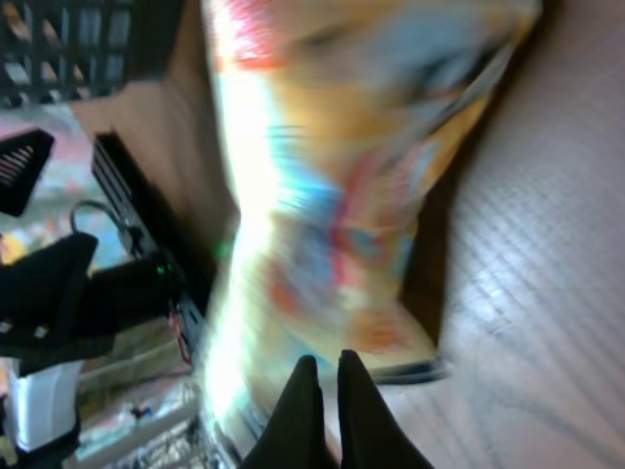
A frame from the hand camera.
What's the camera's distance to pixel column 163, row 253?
42.2 cm
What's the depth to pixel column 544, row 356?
19.8 cm
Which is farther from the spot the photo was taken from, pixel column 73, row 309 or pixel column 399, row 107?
pixel column 73, row 309
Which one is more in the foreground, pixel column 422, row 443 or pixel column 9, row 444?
pixel column 422, row 443
